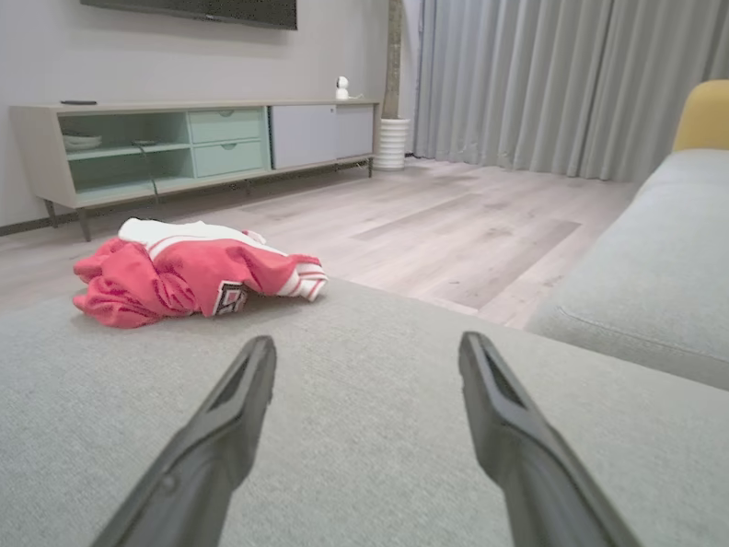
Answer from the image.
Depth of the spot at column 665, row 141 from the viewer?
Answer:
310.5cm
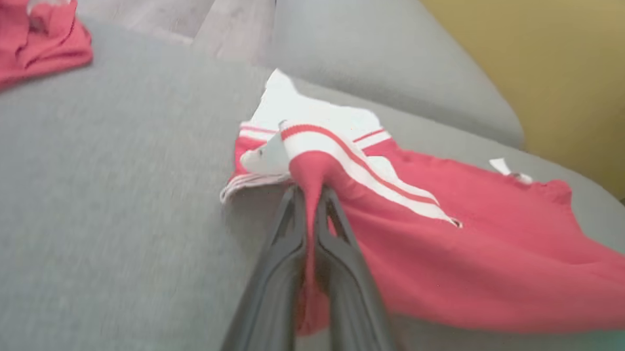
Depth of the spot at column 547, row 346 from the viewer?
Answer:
25.3cm
